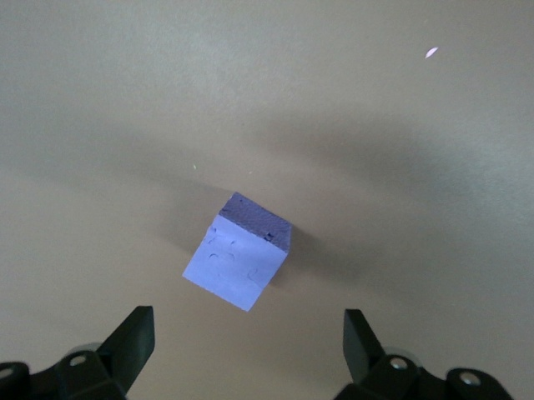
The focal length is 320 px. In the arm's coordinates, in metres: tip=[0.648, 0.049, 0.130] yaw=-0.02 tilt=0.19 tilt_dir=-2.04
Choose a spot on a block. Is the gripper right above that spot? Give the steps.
Block: pixel (244, 249)
Where the gripper would land: (263, 261)
Error right in the image: about -0.015 m
Error up in the image: about 0.009 m
Image right, in the arm's axes = (cos(yaw), sin(yaw)) = (cos(-0.02), sin(-0.02)) = (1.000, -0.020)
Image up, in the arm's axes = (-sin(yaw), cos(yaw)) = (0.020, 1.000)
Move = error right * image right + error up * image up = -0.015 * (1.000, -0.020) + 0.009 * (0.020, 1.000) = (-0.015, 0.009) m
Goal = tip + move = (0.648, 0.049) + (-0.015, 0.009) = (0.633, 0.058) m
Length of the move = sqrt((-0.015)^2 + 0.009^2) = 0.017 m
Lined up (within 0.02 m)? 0.017 < 0.02, so yes
